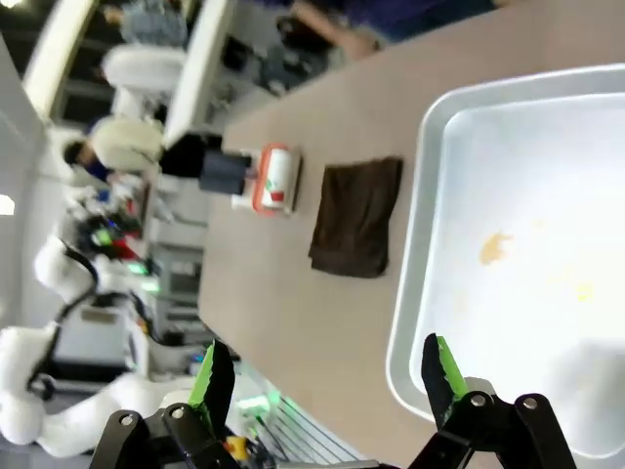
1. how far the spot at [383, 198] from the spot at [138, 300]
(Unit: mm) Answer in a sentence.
The direct distance between the spot at [383, 198] and the spot at [138, 300] works out to 2416 millimeters.
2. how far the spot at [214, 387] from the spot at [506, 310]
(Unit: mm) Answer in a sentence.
The direct distance between the spot at [214, 387] and the spot at [506, 310] works out to 294 millimeters.
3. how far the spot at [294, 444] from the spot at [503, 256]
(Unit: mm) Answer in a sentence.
The direct distance between the spot at [294, 444] and the spot at [503, 256] works out to 693 millimeters.
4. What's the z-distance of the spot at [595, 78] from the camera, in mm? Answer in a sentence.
From the viewpoint of this photo, the spot at [595, 78] is 227 millimeters away.
